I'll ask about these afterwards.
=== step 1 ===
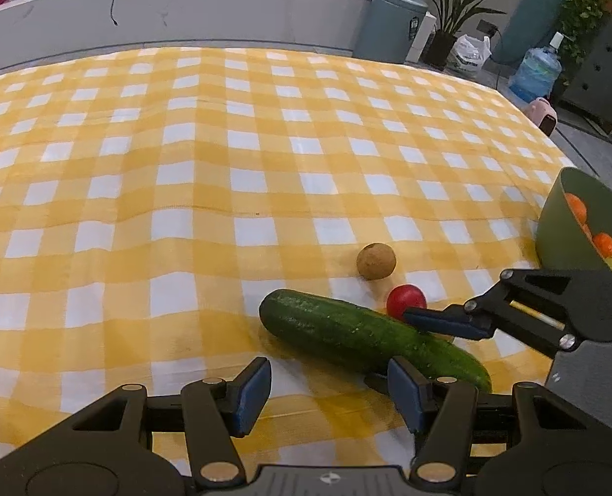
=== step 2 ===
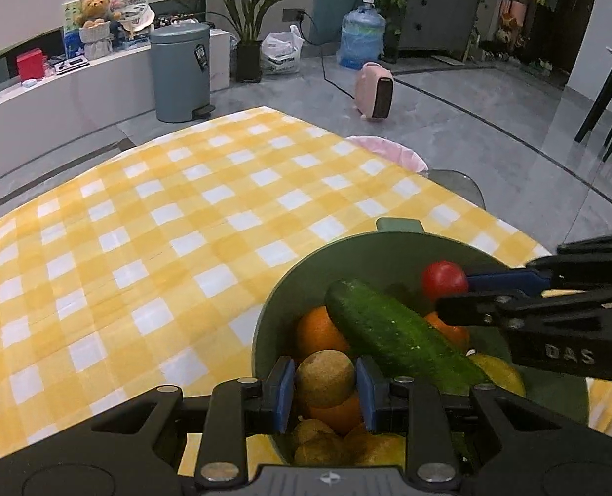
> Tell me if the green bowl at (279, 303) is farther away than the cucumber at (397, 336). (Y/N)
Y
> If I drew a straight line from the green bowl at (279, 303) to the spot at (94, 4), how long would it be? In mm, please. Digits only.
1759
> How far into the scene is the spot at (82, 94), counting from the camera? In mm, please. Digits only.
1240
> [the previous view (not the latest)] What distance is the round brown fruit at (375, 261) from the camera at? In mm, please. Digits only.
262
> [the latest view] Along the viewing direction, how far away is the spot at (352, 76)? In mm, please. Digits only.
2057
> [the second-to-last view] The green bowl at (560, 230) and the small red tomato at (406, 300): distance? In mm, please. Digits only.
185
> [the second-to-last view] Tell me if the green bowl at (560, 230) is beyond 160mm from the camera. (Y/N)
Y
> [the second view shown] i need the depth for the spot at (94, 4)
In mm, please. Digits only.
1167
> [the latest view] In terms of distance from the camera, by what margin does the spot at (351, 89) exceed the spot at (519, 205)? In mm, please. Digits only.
641
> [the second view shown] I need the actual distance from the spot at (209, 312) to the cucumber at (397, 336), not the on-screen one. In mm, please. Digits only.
163
